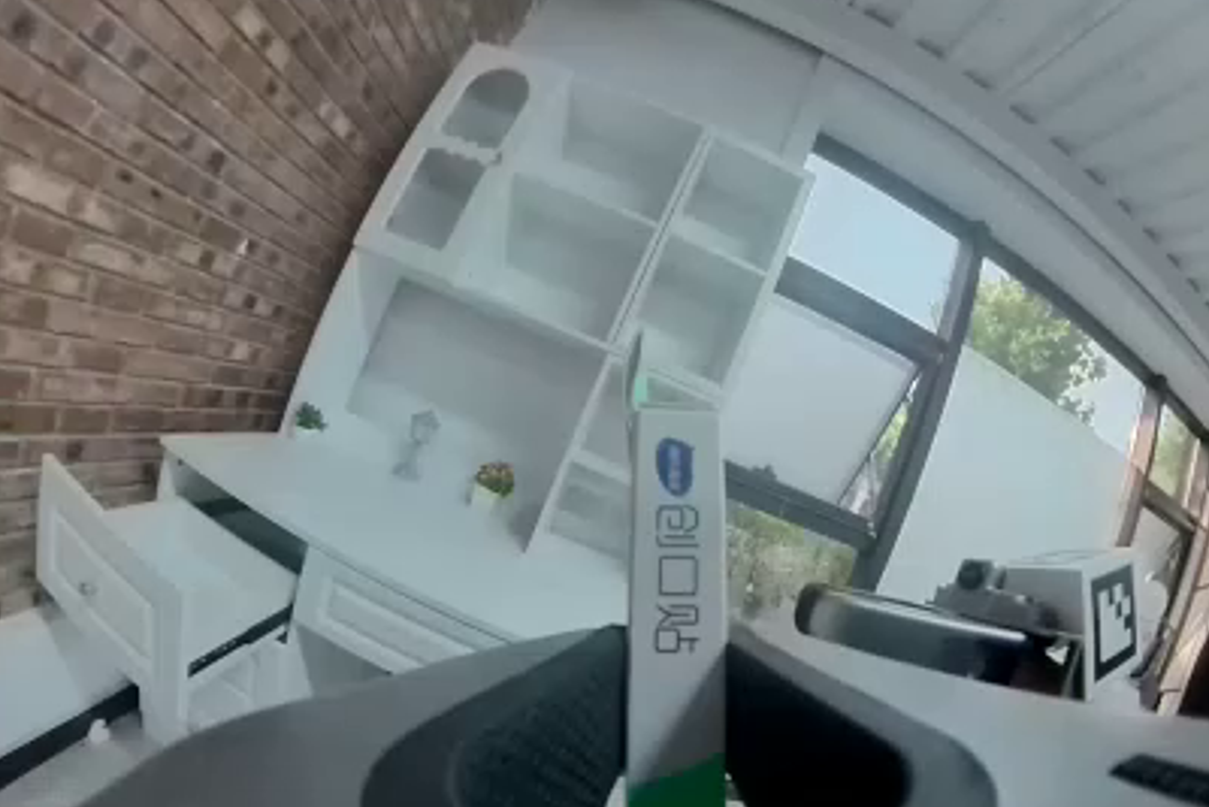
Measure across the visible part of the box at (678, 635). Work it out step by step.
Actual size ≈ 2.1 cm
Endpoints: (631, 635), (725, 636)
Size in pixels = √((725 - 631)² + (636 - 635)²) = 94 px
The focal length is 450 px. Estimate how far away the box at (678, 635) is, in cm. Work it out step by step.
Depth = focal length · actual size / size in pixels = 450 · 2.1 / 94 = 10.1 cm
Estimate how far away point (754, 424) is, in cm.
181.3
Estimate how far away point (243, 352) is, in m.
0.855
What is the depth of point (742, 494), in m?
1.742
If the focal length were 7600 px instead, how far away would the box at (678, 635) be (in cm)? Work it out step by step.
Depth = focal length · actual size / size in pixels = 7600 · 2.1 / 94 = 169.8 cm
